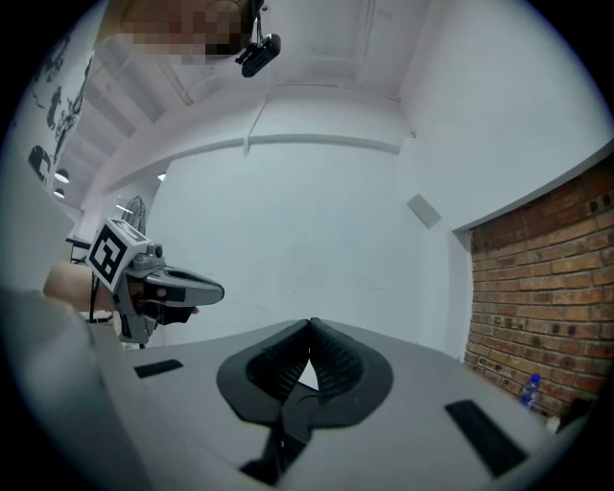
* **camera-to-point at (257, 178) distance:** 1083 mm
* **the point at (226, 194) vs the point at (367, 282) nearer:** the point at (367, 282)
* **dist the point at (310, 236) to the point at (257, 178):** 654 mm
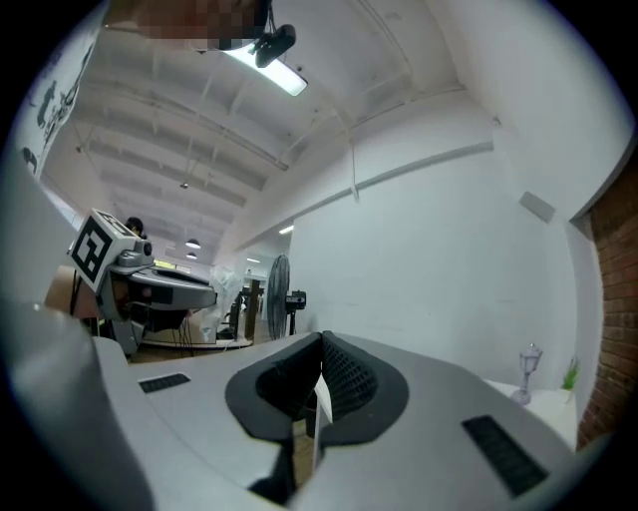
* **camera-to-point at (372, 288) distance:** 1222 mm
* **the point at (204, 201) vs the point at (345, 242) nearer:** the point at (345, 242)
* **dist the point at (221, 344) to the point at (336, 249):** 2636 mm
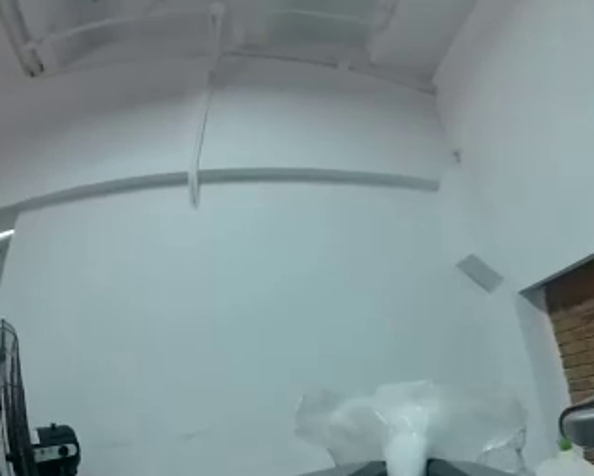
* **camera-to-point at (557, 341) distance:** 1018 mm
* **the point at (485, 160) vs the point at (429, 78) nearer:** the point at (485, 160)
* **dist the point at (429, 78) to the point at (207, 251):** 2213 mm
